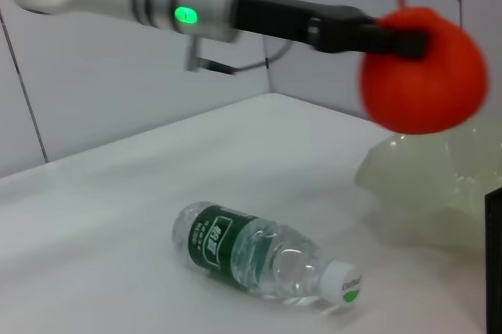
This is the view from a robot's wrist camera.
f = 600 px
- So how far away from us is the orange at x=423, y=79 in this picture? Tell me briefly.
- The camera is 434 millimetres from the orange at x=423, y=79.
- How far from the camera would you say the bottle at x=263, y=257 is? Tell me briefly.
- 483 millimetres or so.
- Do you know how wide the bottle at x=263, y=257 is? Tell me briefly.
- roughly 64 millimetres
